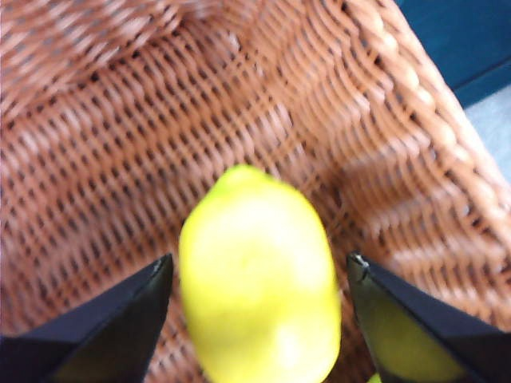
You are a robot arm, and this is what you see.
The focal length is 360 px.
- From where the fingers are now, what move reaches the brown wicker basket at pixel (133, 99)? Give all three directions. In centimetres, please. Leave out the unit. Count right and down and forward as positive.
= -6.0, -5.3, 6.1
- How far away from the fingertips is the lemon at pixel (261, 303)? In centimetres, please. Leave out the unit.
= 3.1
